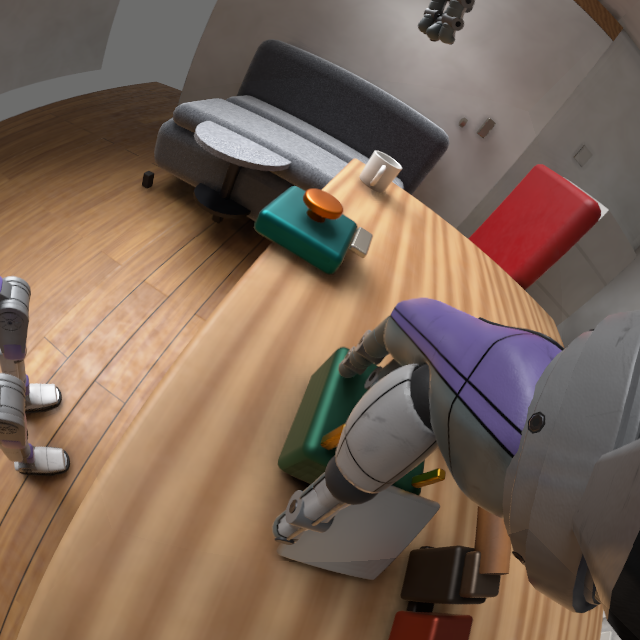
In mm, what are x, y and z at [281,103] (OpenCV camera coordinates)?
(-235, -1321, 1552)

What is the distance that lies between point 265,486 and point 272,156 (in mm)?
1206

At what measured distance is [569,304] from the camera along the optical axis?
1322mm

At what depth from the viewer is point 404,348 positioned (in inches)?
4.25

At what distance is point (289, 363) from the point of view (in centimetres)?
28.2

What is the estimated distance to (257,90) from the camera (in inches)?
59.81

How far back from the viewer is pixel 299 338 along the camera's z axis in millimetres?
306

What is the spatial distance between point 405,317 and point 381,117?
1808mm

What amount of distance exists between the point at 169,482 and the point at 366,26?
2.210m

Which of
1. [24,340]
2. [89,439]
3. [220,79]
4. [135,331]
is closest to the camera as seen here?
[24,340]

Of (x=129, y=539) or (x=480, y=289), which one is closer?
(x=129, y=539)

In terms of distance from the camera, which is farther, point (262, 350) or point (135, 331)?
point (135, 331)

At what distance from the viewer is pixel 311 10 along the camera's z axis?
1237 mm

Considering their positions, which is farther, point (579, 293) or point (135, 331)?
point (579, 293)

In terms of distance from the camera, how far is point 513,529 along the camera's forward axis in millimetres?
40

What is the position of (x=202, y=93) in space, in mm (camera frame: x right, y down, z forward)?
(-886, -1707, 1768)

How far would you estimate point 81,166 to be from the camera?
1249 mm

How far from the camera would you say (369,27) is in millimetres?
1252

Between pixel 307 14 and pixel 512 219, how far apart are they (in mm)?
1759

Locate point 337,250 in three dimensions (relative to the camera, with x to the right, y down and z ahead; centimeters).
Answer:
(2.1, -8.5, 36.8)

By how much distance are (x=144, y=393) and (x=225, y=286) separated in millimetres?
584

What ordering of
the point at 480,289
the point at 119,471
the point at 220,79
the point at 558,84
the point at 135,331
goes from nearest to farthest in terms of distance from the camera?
the point at 119,471
the point at 480,289
the point at 135,331
the point at 558,84
the point at 220,79

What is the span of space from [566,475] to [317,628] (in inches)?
9.27
